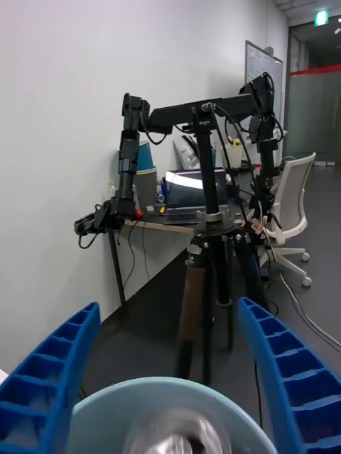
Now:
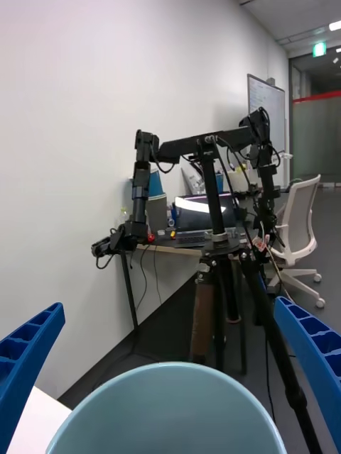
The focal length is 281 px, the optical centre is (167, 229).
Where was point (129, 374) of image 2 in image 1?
[107, 391]
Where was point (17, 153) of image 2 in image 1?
out of view
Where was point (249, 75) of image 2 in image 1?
[247, 42]
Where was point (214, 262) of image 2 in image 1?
[206, 244]
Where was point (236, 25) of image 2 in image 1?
out of view
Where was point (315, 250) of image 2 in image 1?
[305, 229]
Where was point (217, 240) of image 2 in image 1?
[210, 220]
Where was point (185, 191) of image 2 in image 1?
[176, 166]
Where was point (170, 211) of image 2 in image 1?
[160, 186]
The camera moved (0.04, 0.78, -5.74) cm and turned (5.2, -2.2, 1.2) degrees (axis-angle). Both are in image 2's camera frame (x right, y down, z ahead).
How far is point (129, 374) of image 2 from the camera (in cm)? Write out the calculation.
Same point in image 1: (107, 391)
Lens distortion: too large to triangulate
Depth by eye ≈ 25.3 cm
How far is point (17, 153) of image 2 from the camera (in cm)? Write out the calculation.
Same point in image 1: out of view, so can't triangulate
Depth by eye ≈ 119.9 cm
